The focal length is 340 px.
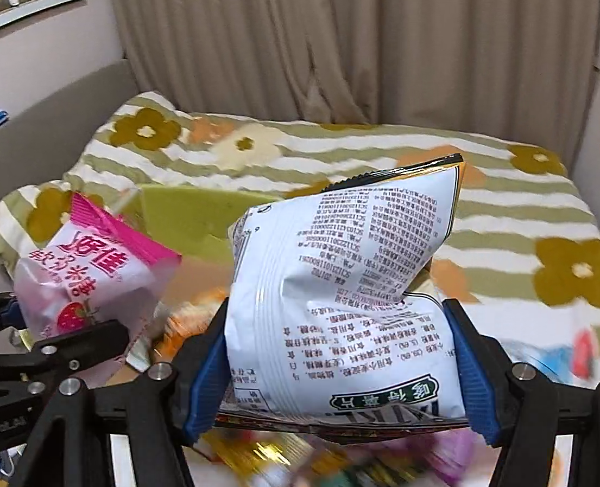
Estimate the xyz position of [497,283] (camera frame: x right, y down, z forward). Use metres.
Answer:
(0.418, 0.094, 0.623)

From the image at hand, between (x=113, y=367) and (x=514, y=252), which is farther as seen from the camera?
(x=514, y=252)

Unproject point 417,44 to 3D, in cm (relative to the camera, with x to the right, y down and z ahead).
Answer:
(42.0, -73.9, 101.9)

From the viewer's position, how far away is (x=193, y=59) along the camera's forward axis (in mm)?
1352

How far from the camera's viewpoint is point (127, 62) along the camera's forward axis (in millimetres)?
1346

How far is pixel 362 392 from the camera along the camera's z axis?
86 mm

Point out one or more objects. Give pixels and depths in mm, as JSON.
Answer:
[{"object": "white foil chip bag", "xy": [343, 277], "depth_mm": 102}, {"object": "floral bedspread", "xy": [528, 229], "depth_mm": 716}]

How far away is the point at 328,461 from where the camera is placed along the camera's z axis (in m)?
0.282

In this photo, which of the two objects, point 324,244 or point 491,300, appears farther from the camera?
point 491,300

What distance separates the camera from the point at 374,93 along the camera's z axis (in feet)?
4.018

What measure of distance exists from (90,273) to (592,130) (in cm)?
143.7

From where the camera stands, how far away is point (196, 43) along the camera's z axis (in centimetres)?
129.4

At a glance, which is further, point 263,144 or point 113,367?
point 263,144

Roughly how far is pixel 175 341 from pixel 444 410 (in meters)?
0.329

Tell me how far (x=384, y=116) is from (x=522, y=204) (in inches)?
28.84

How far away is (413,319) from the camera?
0.098 m

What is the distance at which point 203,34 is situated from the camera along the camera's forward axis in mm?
1257

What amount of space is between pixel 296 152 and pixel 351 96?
1.116ft
